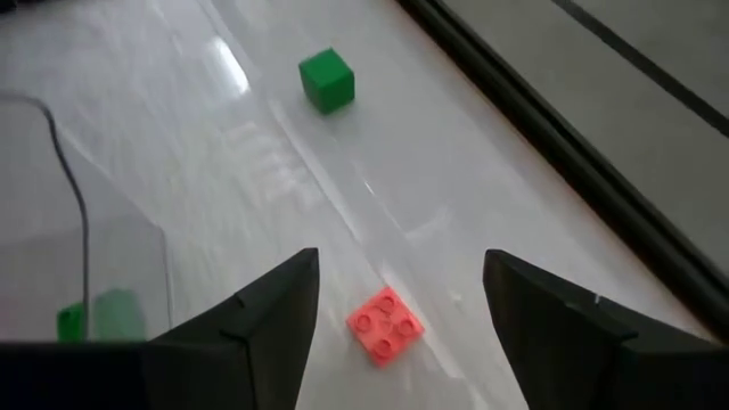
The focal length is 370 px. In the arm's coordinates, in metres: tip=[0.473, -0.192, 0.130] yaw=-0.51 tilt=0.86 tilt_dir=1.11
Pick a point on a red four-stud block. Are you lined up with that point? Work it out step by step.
Red four-stud block: pixel (385, 325)
Where the gripper would land if lowered vertically: (393, 332)
Gap right in the picture ~ -0.005 m
Gap up in the picture ~ 0.004 m
Picture right, in the arm's axes = (cos(yaw), sin(yaw)) = (cos(-0.51), sin(-0.51)) = (0.873, -0.488)
Picture up, in the arm's axes = (-sin(yaw), cos(yaw)) = (0.488, 0.873)
Move = gap right * picture right + gap up * picture up = -0.005 * (0.873, -0.488) + 0.004 * (0.488, 0.873) = (-0.002, 0.006) m
Goal = tip + move = (0.473, -0.192) + (-0.002, 0.006) = (0.471, -0.186) m
Length of the move = sqrt((-0.002)**2 + 0.006**2) = 0.006 m
Lined up (within 0.02 m)? 0.006 < 0.02, so yes
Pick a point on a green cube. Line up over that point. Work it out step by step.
Green cube: pixel (327, 79)
Where the gripper would land if lowered vertically: (393, 332)
Gap right in the picture ~ -0.044 m
Gap up in the picture ~ 0.173 m
Picture right, in the arm's axes = (cos(yaw), sin(yaw)) = (cos(-0.51), sin(-0.51)) = (0.873, -0.488)
Picture up, in the arm's axes = (-sin(yaw), cos(yaw)) = (0.488, 0.873)
Move = gap right * picture right + gap up * picture up = -0.044 * (0.873, -0.488) + 0.173 * (0.488, 0.873) = (0.046, 0.173) m
Goal = tip + move = (0.473, -0.192) + (0.046, 0.173) = (0.519, -0.019) m
Length of the move = sqrt(0.046**2 + 0.173**2) = 0.179 m
Lined up before the move (within 0.02 m)? 0.179 >= 0.02, so no
